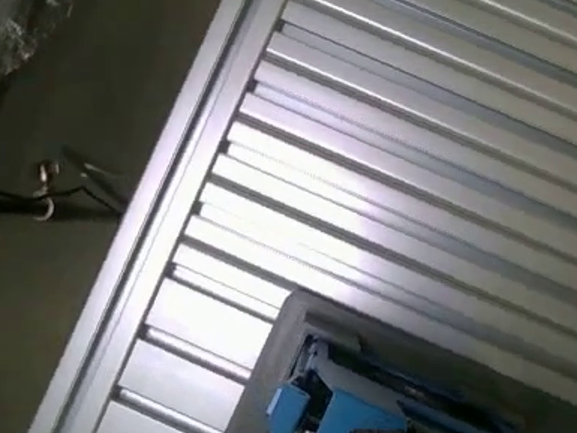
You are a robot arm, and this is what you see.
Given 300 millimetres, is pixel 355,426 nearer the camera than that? Yes.
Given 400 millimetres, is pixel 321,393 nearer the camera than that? Yes.
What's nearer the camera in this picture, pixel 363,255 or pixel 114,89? Pixel 363,255 is in front.
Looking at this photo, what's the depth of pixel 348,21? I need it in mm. Maybe 355 millimetres.
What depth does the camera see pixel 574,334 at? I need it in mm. Depth: 330 millimetres.
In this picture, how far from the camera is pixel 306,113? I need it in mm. The depth is 354 millimetres.
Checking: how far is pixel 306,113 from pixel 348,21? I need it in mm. My estimate is 61 millimetres.
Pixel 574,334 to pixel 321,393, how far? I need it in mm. My estimate is 206 millimetres.
